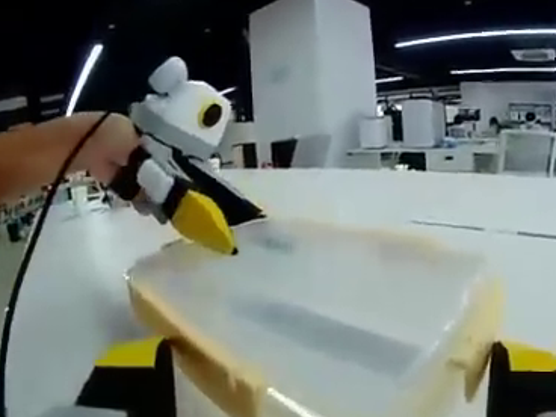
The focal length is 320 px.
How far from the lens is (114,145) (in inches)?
9.76

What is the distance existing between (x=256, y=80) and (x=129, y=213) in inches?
122.06

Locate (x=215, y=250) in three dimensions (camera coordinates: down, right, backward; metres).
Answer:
(0.026, -0.040, -0.197)

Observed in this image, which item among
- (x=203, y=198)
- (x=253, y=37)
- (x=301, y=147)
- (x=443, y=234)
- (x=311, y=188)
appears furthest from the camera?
(x=253, y=37)

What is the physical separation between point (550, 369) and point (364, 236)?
0.143 meters

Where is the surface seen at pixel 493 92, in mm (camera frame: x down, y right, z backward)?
(-2180, 3877, -4615)

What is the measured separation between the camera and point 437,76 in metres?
4.952

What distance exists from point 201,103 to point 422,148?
7.922ft

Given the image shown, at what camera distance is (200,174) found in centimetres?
28.7

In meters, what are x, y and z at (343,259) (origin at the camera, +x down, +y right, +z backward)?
(0.028, 0.035, -0.170)

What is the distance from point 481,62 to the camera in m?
4.519

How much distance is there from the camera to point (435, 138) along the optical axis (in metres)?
2.296

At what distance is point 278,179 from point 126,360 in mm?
1108

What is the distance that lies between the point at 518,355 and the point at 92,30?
14.904 feet

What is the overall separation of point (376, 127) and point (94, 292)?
2737mm

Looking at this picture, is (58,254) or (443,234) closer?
(443,234)

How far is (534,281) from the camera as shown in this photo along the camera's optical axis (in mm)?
230

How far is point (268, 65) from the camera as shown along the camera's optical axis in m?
3.376

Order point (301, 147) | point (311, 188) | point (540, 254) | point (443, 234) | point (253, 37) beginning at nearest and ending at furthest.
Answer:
1. point (540, 254)
2. point (443, 234)
3. point (311, 188)
4. point (301, 147)
5. point (253, 37)

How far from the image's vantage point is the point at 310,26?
2842mm

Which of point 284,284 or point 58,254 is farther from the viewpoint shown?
point 58,254

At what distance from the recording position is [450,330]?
0.094m

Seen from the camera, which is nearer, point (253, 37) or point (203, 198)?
point (203, 198)
